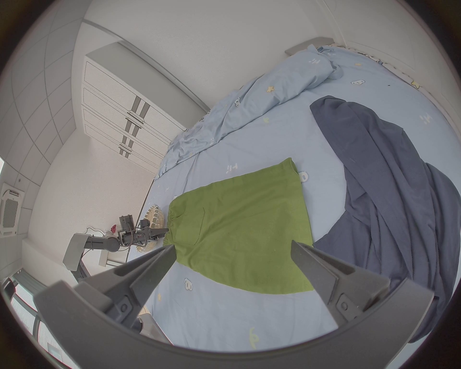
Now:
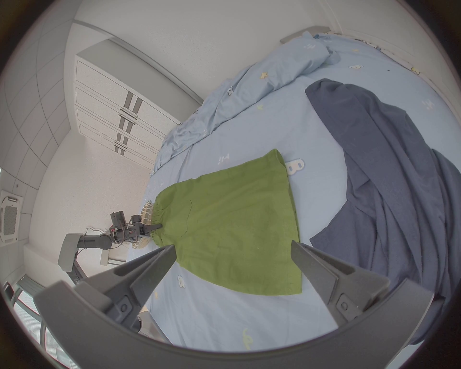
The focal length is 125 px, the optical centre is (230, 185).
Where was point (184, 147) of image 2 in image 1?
[190, 154]
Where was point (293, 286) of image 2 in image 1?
[298, 285]
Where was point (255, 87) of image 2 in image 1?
[262, 100]
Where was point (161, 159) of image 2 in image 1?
[166, 164]
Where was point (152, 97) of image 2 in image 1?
[159, 103]
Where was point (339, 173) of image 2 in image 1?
[339, 185]
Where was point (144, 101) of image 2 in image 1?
[151, 106]
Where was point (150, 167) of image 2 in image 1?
[153, 171]
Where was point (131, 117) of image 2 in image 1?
[138, 121]
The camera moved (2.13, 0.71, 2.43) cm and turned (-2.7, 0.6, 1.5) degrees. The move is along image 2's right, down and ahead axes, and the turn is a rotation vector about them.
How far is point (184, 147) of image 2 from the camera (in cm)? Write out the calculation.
In image 1: (190, 154)
Lens distortion: small
Corrected for the turn = (190, 154) rotated by (2.7, -0.6, -1.5) degrees = (187, 149)
Disparity in x = 187 - 184 = 3 px, too small to triangulate
Depth ≈ 73.0 cm
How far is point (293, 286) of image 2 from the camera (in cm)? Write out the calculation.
In image 1: (298, 285)
Lens distortion: too large to triangulate
Depth ≈ 14.0 cm
